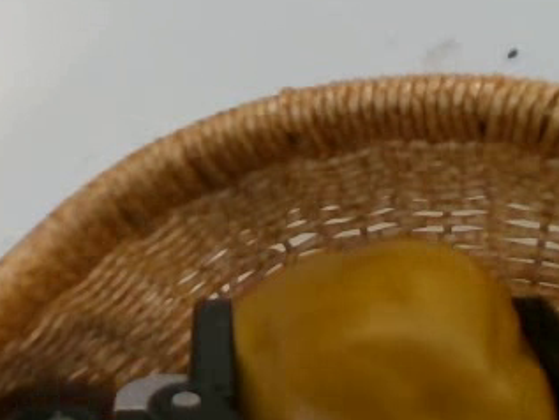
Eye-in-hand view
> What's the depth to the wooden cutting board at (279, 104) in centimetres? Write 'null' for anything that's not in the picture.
null
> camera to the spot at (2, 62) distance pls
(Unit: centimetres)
Around 38.0 cm.
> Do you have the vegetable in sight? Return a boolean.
True
